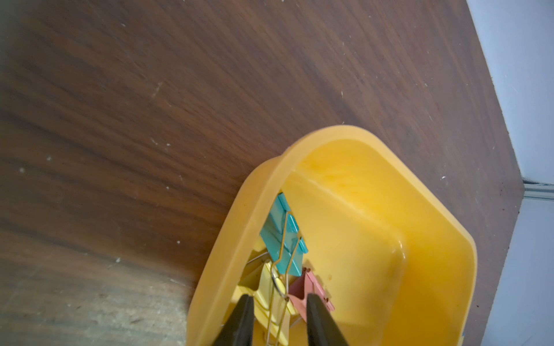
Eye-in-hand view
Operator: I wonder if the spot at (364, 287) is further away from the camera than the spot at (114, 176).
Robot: Yep
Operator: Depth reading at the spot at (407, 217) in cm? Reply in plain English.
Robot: Close to 16.9 cm.
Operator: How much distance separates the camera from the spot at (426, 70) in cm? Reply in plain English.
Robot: Around 23.4 cm.
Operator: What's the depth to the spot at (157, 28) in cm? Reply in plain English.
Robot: 10.4 cm or so.
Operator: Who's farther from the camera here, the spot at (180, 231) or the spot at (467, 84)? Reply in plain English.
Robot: the spot at (467, 84)
